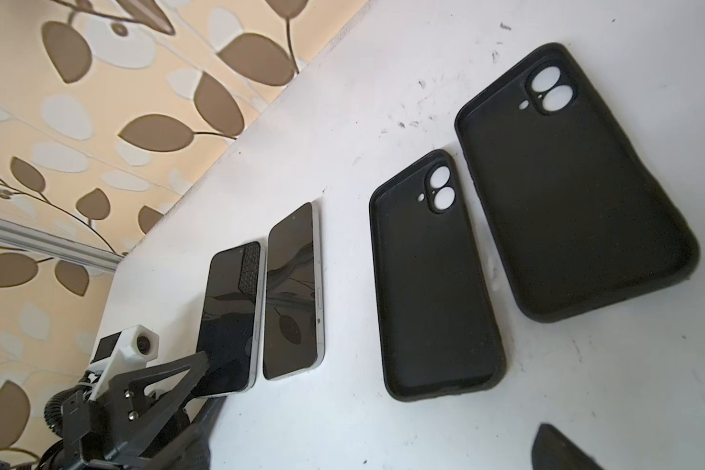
Q: Looking down from my wrist, is the phone at 293,317 off to my left? (yes/no)
A: yes
Q: tcp to the case at 437,325 along the approach axis, how far
In cm, please. Digits only.
A: 9.5
Q: In which direction and by how much should the end effector translate sideways to align with the case at 437,325 in cm? Digits only. Positive means right.
A: +4.2
Q: Would the hand remain short of the phone at 293,317 following a 7 cm forward move along its axis? (yes/no)
A: yes
